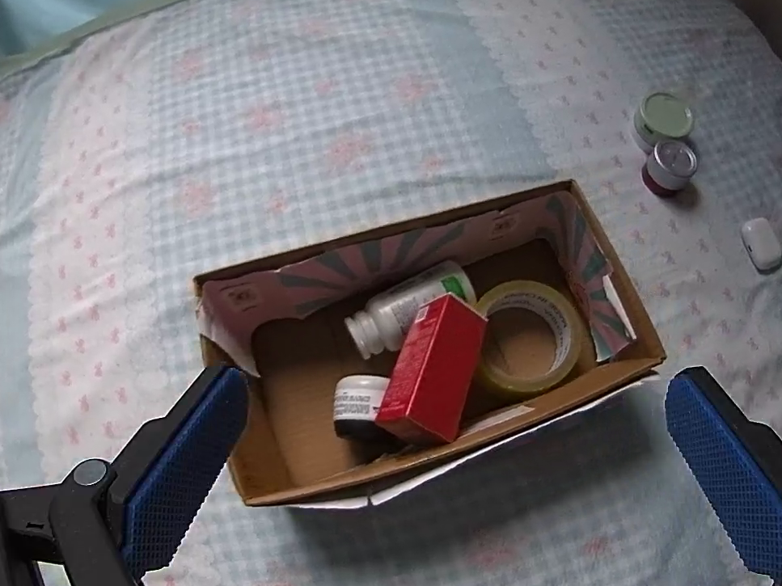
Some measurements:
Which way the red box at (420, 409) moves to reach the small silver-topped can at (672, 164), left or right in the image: right.
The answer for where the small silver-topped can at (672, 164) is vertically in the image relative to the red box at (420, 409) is up.
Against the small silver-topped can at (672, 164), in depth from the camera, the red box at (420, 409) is closer.
